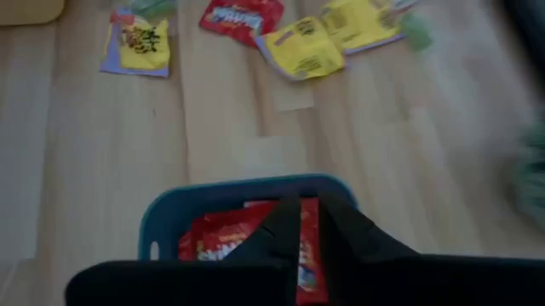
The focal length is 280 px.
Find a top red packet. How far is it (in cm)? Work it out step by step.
Pixel: (243, 19)
Endpoints: (199, 23), (276, 23)
Apparent span = 276 - 199 = 77 px
Real span ≈ 8.8 cm
Distance = focal length * real span / apparent span = 280 * 8.8 / 77 = 32.0 cm
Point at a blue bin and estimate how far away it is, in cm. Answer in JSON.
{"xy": [184, 203], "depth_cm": 21.2}
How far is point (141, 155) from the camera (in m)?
0.269
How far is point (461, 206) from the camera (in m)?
0.260
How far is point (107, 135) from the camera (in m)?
0.274
